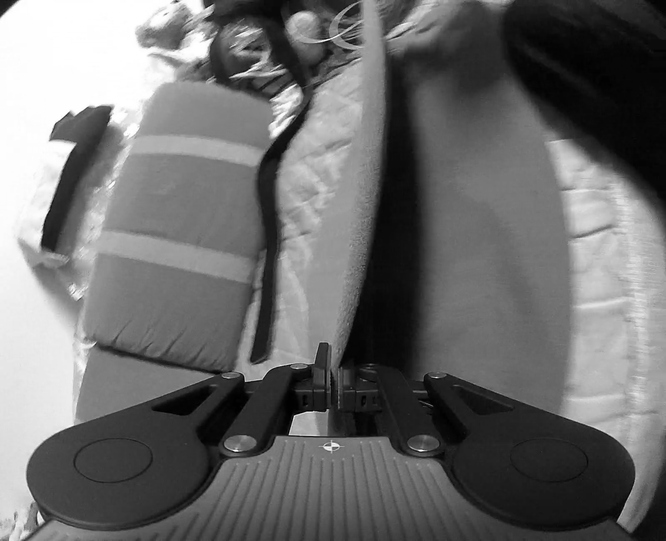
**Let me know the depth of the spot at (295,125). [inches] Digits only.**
21.1

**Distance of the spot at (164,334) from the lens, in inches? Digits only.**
18.8

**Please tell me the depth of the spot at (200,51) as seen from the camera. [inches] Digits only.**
20.7

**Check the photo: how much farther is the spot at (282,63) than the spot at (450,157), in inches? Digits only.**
11.3

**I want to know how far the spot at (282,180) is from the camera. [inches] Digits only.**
20.0

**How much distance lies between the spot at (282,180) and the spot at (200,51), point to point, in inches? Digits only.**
16.6

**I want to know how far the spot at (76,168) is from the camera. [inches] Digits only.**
18.6

